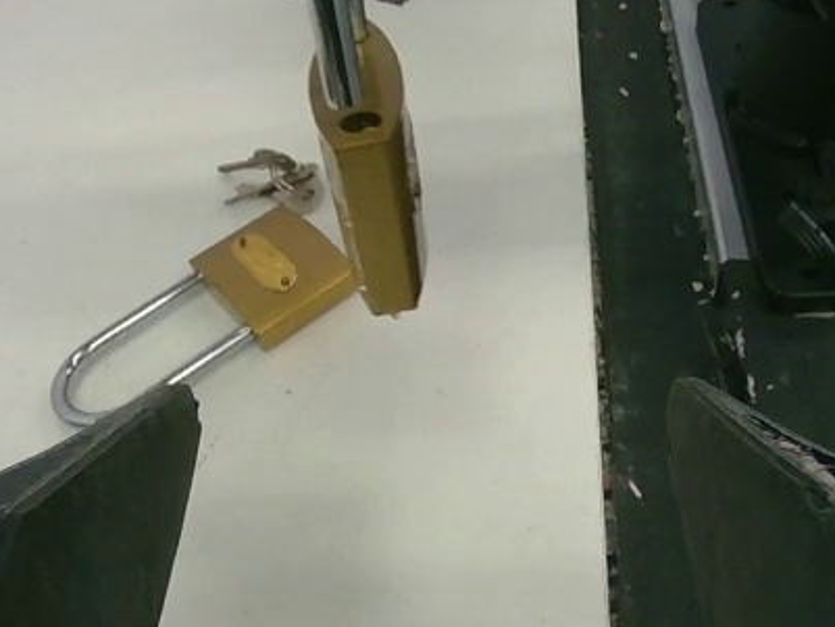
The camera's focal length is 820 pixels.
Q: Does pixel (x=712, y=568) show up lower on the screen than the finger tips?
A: Yes
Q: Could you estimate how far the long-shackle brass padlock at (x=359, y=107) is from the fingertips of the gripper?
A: About 0.053 m
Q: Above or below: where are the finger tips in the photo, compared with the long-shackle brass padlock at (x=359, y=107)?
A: Below
